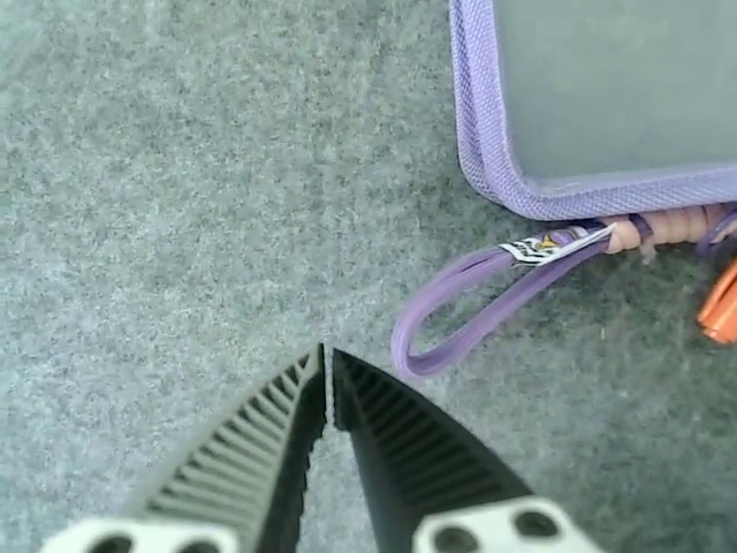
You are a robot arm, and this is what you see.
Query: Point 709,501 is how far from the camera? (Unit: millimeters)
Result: 198 mm
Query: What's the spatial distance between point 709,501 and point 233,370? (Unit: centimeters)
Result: 19.1 cm
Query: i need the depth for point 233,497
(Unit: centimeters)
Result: 8.3 cm
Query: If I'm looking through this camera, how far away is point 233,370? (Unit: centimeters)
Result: 21.1 cm
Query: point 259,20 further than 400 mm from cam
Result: No
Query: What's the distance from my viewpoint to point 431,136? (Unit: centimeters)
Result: 19.0 cm
